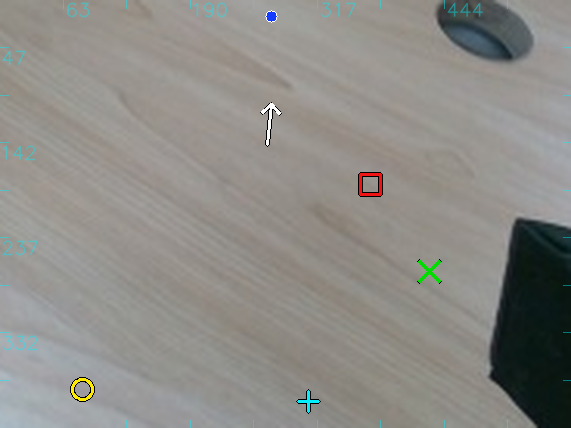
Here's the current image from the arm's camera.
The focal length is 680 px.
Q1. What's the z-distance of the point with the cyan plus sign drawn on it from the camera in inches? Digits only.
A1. 8.7

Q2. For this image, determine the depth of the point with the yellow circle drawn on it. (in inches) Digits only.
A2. 7.9

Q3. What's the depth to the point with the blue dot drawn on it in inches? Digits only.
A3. 12.7

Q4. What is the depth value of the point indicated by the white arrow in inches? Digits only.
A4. 11.4

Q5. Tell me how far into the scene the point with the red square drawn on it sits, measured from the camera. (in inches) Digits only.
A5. 11.0

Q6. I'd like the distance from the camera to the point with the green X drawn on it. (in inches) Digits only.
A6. 10.4

